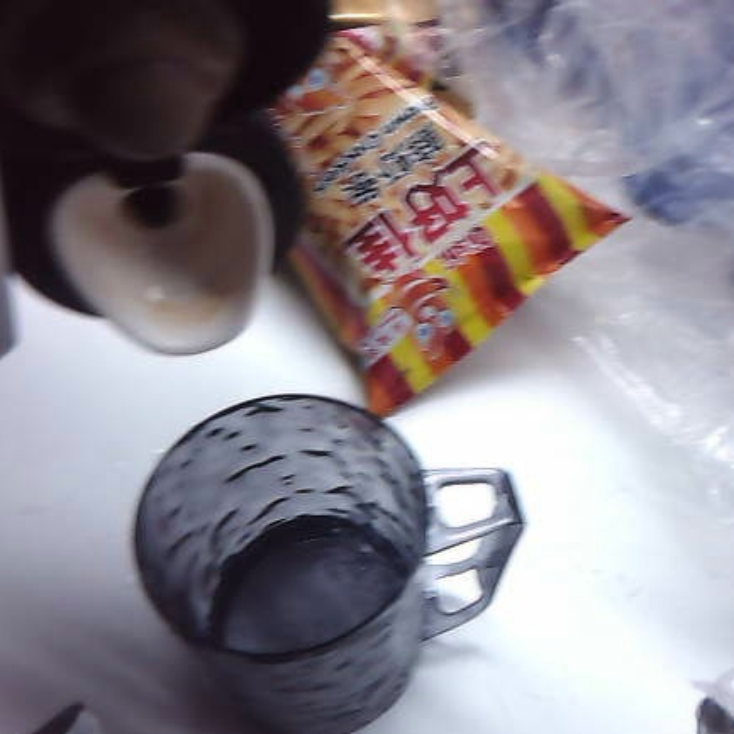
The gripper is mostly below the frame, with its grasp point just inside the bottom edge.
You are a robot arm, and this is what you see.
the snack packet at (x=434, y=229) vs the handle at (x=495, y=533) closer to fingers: handle
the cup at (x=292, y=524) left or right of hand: left
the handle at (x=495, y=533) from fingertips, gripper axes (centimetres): right: 1 / down: 8 / forward: 12
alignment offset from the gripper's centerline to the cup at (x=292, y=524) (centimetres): left: 6 / down: 10
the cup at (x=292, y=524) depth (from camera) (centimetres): 28
